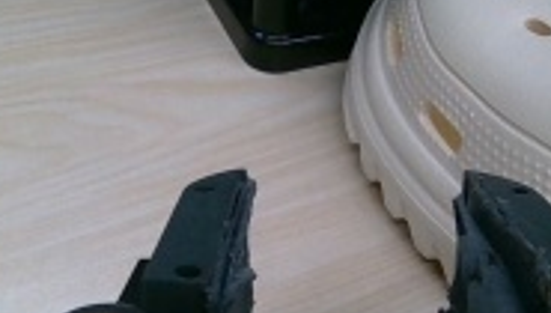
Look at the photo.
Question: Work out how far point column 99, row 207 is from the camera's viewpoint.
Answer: around 19.8 cm

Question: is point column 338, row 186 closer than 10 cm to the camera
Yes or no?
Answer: no

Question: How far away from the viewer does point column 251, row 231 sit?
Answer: around 19.7 cm

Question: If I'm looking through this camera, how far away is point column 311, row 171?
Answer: around 21.7 cm

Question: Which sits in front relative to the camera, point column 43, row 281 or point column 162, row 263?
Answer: point column 162, row 263

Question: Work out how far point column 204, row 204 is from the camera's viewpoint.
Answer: around 9.1 cm

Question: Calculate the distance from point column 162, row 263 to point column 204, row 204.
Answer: around 1.6 cm

